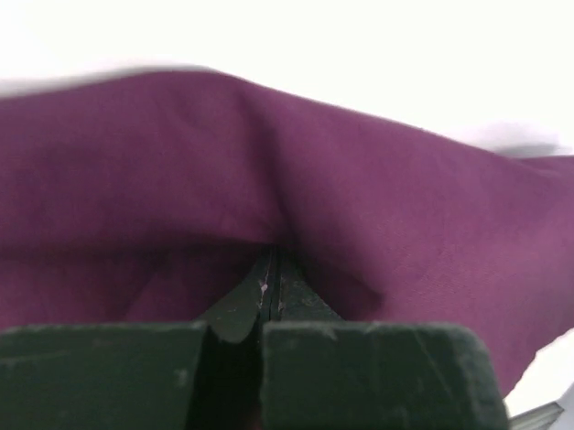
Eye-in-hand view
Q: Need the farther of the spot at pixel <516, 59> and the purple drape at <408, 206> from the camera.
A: the spot at pixel <516, 59>
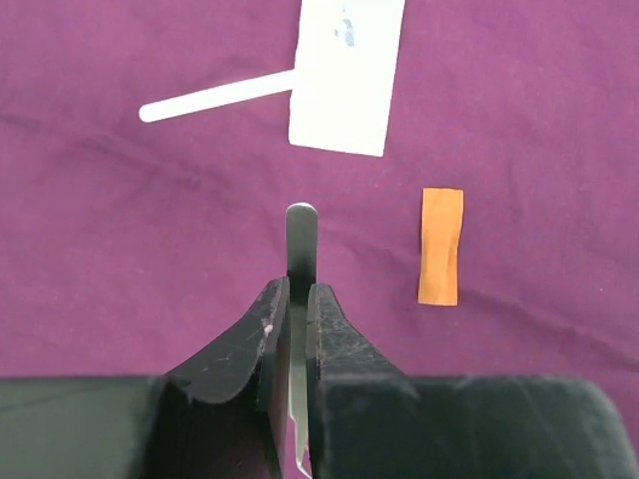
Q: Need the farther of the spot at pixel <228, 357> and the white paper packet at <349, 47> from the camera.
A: the white paper packet at <349, 47>
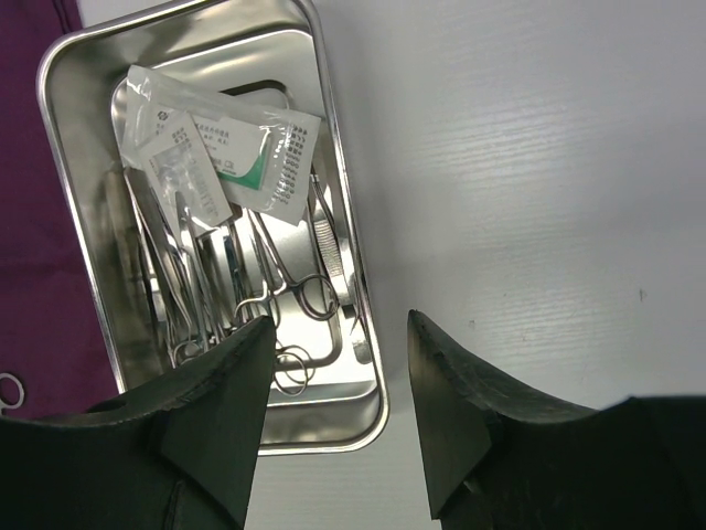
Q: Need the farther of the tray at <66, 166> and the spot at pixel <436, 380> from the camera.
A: the tray at <66, 166>
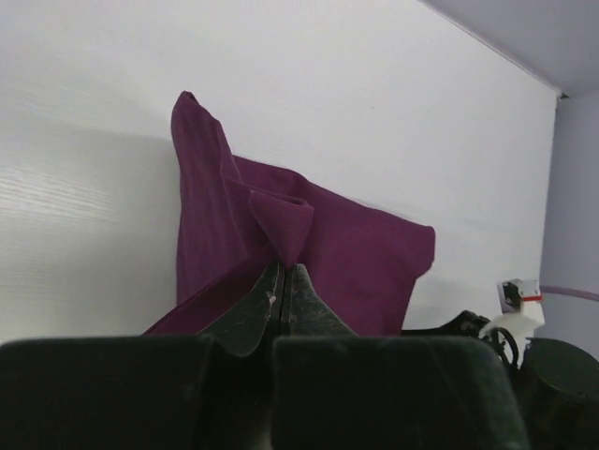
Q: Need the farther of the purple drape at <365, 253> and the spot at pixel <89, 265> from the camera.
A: the purple drape at <365, 253>
